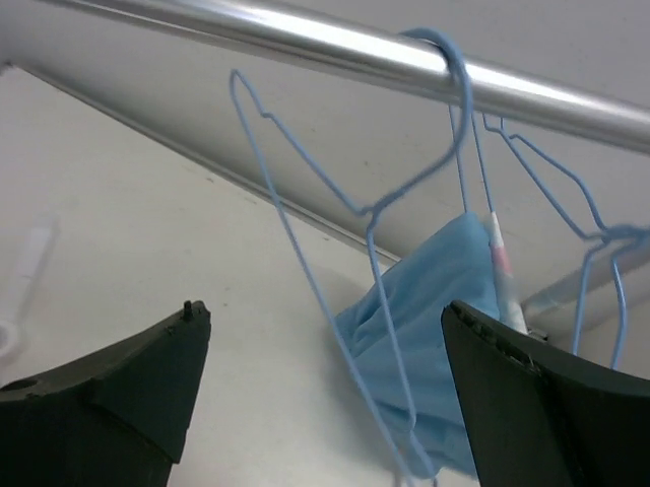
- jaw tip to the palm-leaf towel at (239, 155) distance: No palm-leaf towel in this image.
